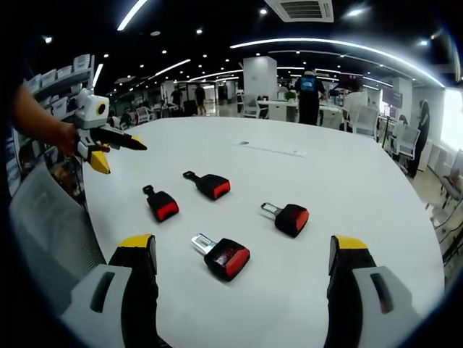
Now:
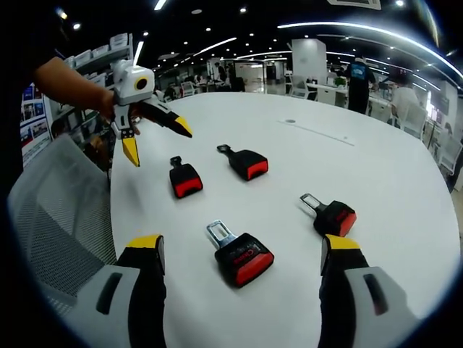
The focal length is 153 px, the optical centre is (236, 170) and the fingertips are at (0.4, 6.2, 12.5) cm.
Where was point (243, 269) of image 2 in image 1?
[230, 263]
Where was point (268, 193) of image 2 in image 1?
[234, 207]
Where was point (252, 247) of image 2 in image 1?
[232, 246]
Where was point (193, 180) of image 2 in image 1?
[170, 204]
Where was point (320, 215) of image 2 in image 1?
[279, 217]
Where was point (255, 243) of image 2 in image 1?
[233, 244]
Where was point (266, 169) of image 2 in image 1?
[229, 188]
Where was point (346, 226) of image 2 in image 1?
[301, 221]
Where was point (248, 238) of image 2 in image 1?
[227, 242]
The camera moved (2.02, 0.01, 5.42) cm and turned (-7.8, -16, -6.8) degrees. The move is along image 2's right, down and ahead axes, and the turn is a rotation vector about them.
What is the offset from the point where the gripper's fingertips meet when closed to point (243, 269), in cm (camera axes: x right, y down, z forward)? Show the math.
Same point in image 1: (230, 263)
Lens distortion: noticeable, but triangulation still works here
With the camera's turn undone = (230, 263) rotated by (7.8, 16, 6.8) degrees = (263, 239)
Disparity in y = 239 - 269 = -30 px
Pixels from centre = 239 - 170 = 69 px
Depth = (focal length * move down - pixels from centre * move ahead) / disparity = (153 * 0.01 - 69 * 5.42) / (-30) = (1.53 - 373.98) / (-30) = -372.45 / (-30) = 12.4 cm
Right of the camera ~ 0.7 cm
Down from the camera ~ 9.4 cm
Offset = (right, down, depth) - fingertips = (0.7, 9.4, 12.4) - (0.4, 6.2, 12.5) = (0.3, 3.2, -0.1) cm
Between the fingers? no
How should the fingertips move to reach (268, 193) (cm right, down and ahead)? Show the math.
Same point in image 1: (234, 207)
Lens distortion: small
With the camera's turn undone = (234, 207) rotated by (7.8, 16, 6.8) degrees = (274, 188)
Disparity in x = 274 - 268 = 6 px, too small to triangulate
Estimated depth ~ 23.9 cm
Right of the camera ~ 5.2 cm
Down from the camera ~ 3.8 cm
Offset = (right, down, depth) - fingertips = (5.2, 3.8, 23.9) - (0.4, 6.2, 12.5) = (4.8, -2.4, 11.4) cm
Between the fingers? no
